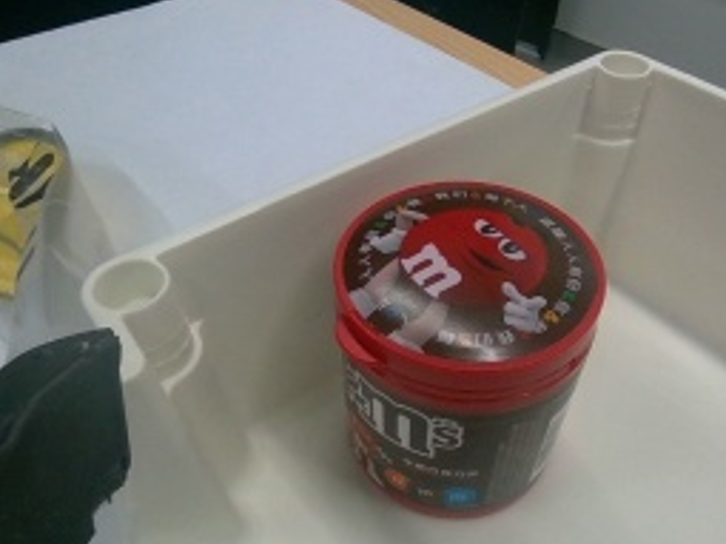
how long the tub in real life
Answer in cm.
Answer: 9.3 cm
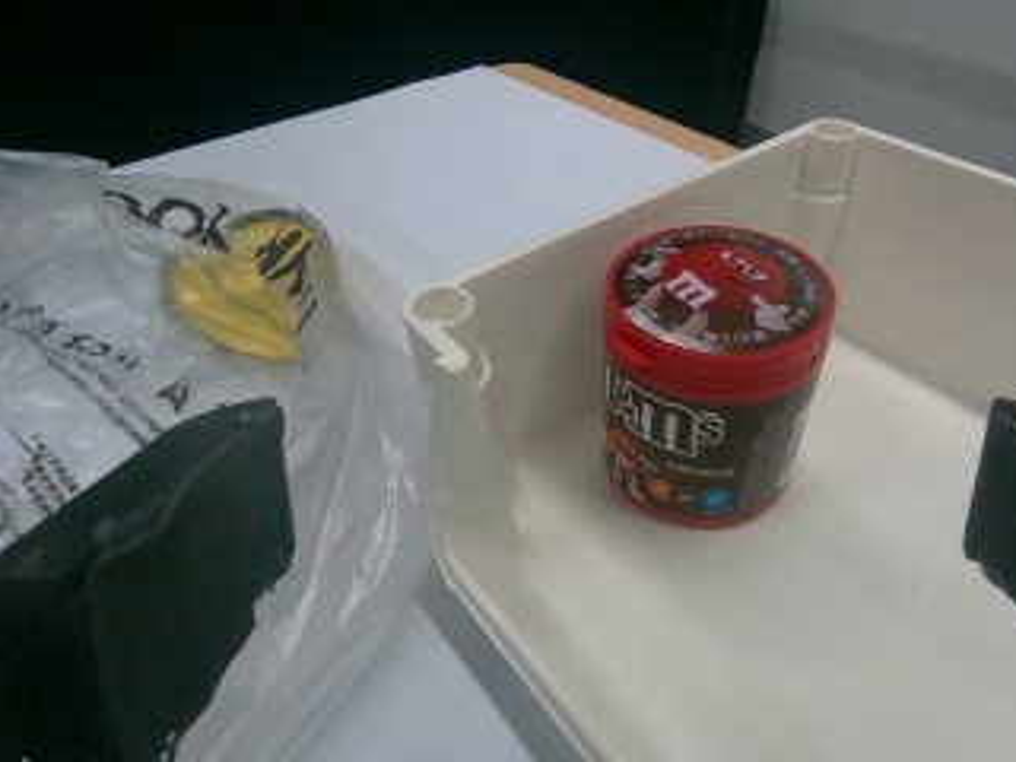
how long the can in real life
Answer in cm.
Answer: 9.2 cm
